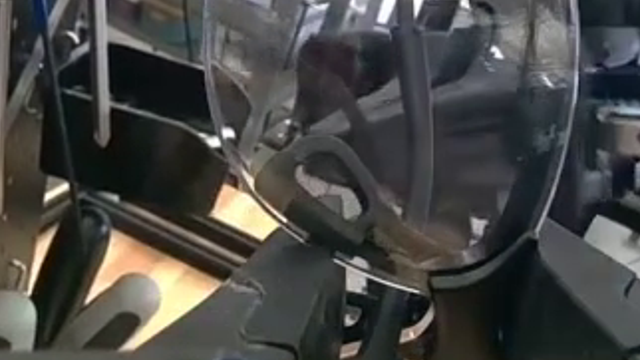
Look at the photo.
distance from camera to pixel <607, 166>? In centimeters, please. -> Around 18.7cm.
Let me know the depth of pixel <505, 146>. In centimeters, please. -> It's roughly 8.5cm from the lens.
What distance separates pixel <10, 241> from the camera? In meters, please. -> 0.402m, roughly.
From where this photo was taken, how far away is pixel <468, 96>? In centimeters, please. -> Looks like 8.5cm.
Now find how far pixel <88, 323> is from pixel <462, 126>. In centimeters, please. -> 29.7cm
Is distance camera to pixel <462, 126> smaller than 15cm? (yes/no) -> yes
